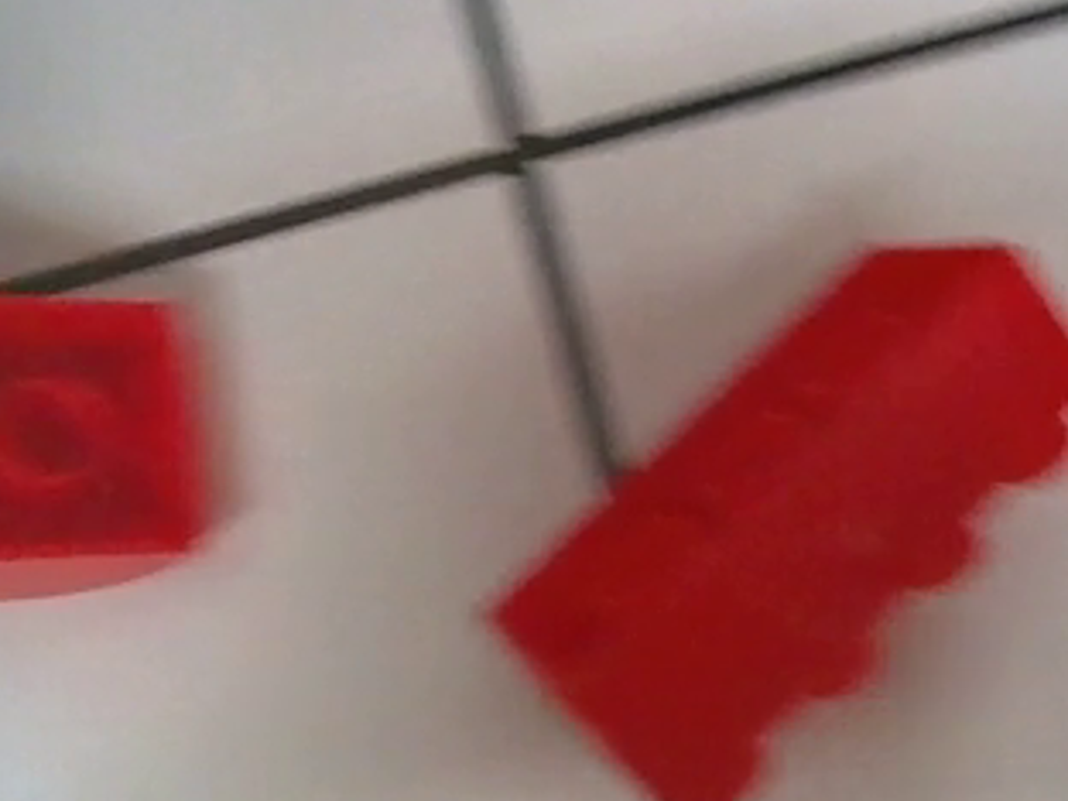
distance camera to the long red brick (millimeters): 135
length (the long red brick) (millimeters): 63
